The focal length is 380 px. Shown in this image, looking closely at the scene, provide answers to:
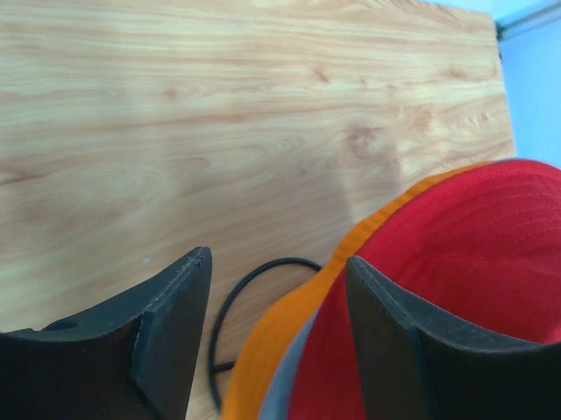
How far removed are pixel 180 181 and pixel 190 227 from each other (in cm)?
3.3

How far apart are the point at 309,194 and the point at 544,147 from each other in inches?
20.92

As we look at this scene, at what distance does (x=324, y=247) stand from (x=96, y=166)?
0.194 meters

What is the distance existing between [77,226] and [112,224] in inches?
0.76

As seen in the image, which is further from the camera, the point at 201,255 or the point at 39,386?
the point at 201,255

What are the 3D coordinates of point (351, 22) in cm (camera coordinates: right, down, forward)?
(7.0, -18.7, 37.7)

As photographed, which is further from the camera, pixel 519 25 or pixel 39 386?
pixel 519 25

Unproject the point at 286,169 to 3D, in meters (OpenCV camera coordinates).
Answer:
(0.005, -0.034, 0.314)

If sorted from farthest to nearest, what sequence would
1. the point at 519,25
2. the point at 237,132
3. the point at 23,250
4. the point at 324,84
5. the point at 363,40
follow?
the point at 519,25, the point at 363,40, the point at 324,84, the point at 237,132, the point at 23,250

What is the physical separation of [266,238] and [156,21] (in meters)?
0.173

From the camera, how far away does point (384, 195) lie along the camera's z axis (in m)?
0.390

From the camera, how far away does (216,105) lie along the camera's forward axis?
0.280 metres

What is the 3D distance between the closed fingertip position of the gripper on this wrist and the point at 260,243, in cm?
14.6

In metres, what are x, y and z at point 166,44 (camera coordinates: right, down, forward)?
(-0.079, -0.114, 0.259)

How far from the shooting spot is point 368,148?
1.247 feet

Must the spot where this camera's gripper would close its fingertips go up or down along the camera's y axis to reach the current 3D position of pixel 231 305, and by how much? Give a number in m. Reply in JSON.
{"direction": "down", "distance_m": 0.050}

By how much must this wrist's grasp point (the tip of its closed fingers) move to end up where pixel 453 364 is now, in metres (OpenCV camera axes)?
(0.027, 0.003, -0.093)

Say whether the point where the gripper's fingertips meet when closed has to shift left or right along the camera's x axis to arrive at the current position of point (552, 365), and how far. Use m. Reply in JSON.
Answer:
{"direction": "right", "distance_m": 0.031}

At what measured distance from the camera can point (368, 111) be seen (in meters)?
0.384

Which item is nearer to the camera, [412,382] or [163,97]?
[412,382]

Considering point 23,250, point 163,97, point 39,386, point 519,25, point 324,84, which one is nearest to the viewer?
point 39,386

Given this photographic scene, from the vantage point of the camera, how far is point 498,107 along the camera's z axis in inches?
22.28

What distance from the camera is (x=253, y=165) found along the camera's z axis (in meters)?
0.296

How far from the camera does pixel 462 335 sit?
7.2cm

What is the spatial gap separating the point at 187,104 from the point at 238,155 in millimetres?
52

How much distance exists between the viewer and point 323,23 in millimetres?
353

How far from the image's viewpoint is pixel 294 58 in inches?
12.96
